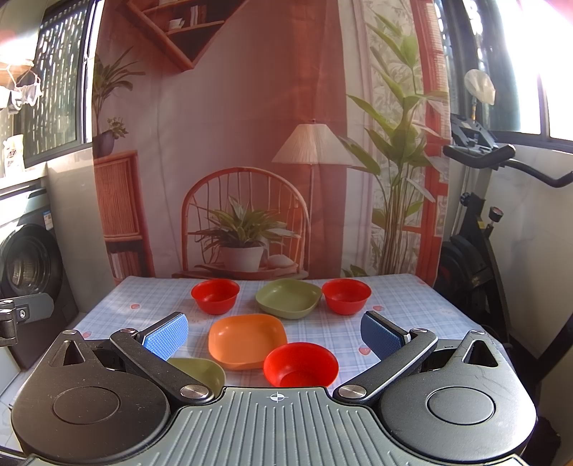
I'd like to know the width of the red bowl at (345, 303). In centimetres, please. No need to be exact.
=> That'd be about 11 centimetres.
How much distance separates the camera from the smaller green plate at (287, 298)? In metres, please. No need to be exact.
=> Its depth is about 0.69 metres.
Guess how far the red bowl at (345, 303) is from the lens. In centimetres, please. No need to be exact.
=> About 57 centimetres from the camera.
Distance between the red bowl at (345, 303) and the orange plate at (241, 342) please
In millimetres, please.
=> approx 237 millimetres
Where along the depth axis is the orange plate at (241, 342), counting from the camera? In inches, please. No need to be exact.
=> Its depth is about 21 inches.
